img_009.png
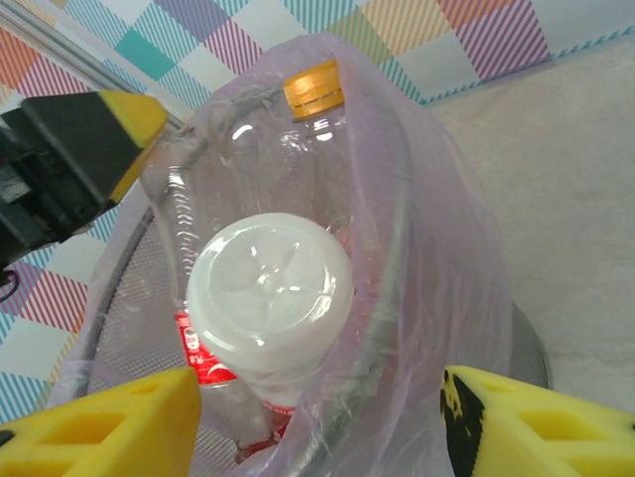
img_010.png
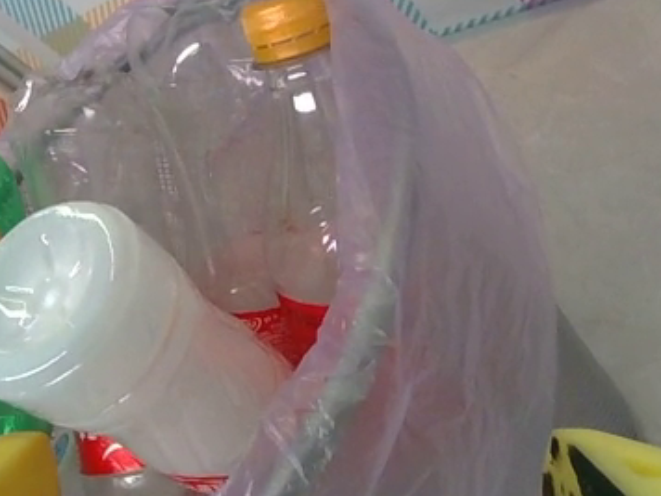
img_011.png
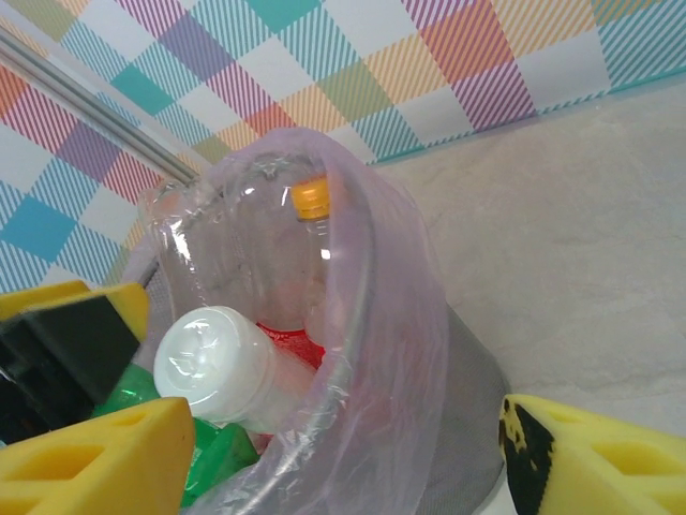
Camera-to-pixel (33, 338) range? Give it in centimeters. 19.8 cm
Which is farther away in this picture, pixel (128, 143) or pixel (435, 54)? pixel (128, 143)
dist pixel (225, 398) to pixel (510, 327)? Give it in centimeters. 33.4 cm
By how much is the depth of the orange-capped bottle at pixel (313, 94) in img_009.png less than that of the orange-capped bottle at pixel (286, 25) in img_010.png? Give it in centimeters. 4.1 cm
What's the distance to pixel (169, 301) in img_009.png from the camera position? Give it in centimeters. 30.8 cm
